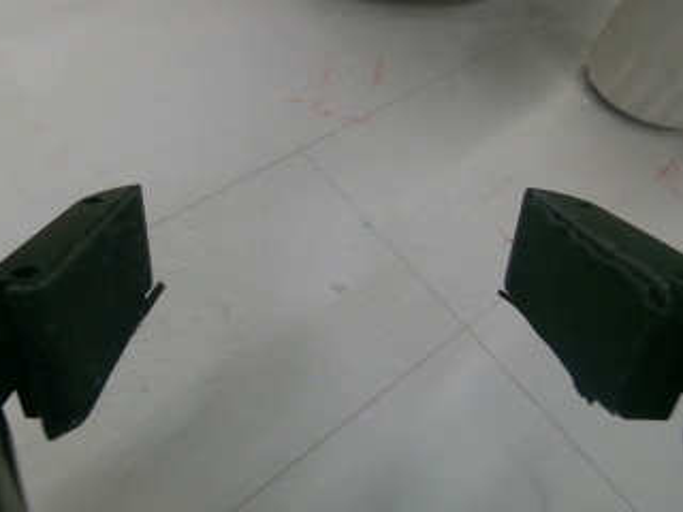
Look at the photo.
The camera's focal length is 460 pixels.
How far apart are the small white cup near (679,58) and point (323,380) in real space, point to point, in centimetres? 18 centimetres.
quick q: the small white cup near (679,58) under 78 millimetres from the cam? No.
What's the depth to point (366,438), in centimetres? 13 centimetres.
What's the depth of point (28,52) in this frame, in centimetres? 19 centimetres.
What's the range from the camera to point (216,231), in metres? 0.16 metres.
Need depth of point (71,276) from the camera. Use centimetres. 7 centimetres.
